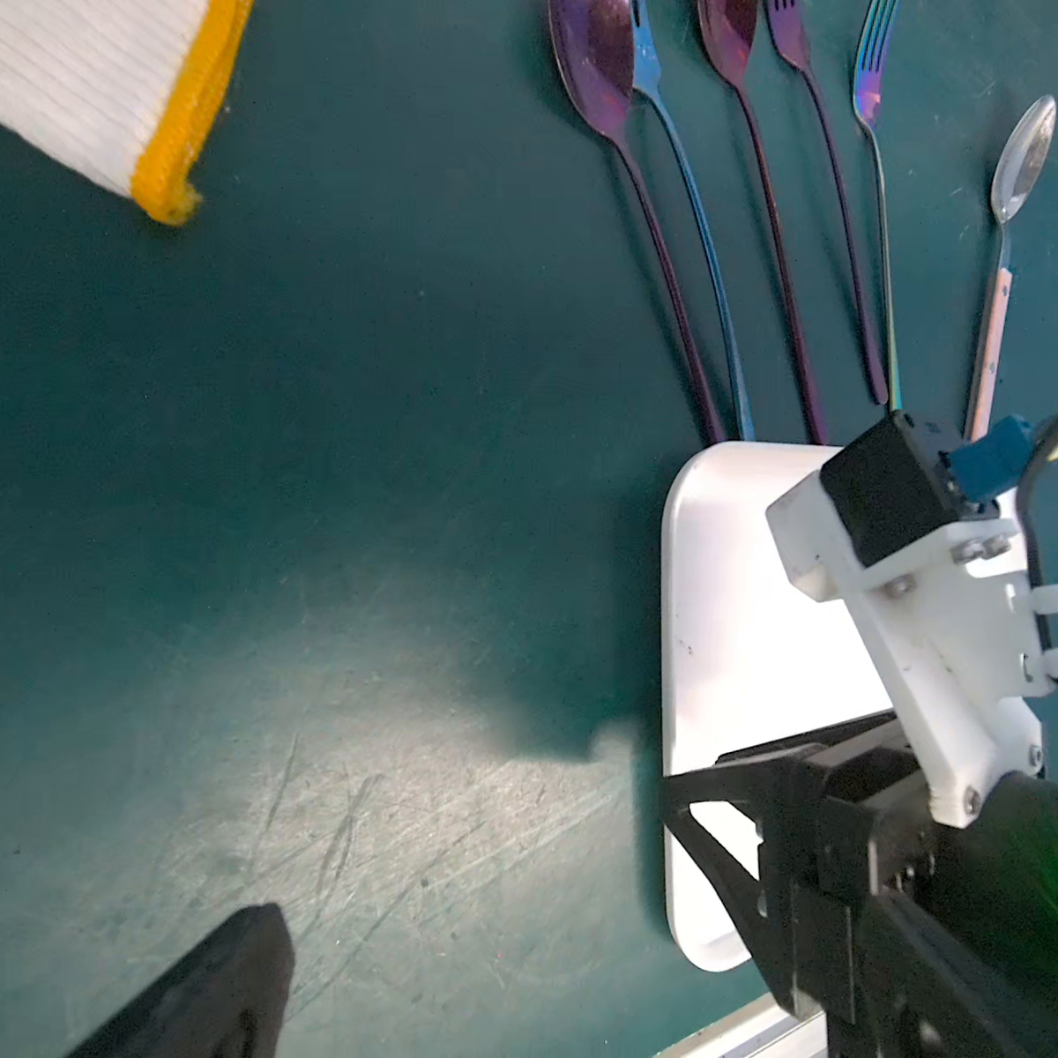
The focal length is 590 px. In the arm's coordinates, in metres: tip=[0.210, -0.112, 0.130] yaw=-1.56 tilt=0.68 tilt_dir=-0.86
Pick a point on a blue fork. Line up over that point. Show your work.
Blue fork: pixel (648, 71)
Where the gripper would land: (388, 699)
Gap right in the picture ≈ 0.102 m
Gap up in the picture ≈ 0.221 m
Picture right, in the arm's axes = (cos(yaw), sin(yaw)) = (cos(-1.56), sin(-1.56)) = (0.011, -1.000)
Picture up, in the arm's axes = (-sin(yaw), cos(yaw)) = (1.000, 0.011)
Move = gap right · picture right + gap up · picture up = 0.102 · (0.011, -1.000) + 0.221 · (1.000, 0.011) = (0.222, -0.100) m
Goal = tip + move = (0.210, -0.112) + (0.222, -0.100) = (0.432, -0.212) m
Distance to move = √(0.222² + (-0.100)²) = 0.243 m
Lined up to begin with (within 0.02 m)? 0.243 ≥ 0.02, so no
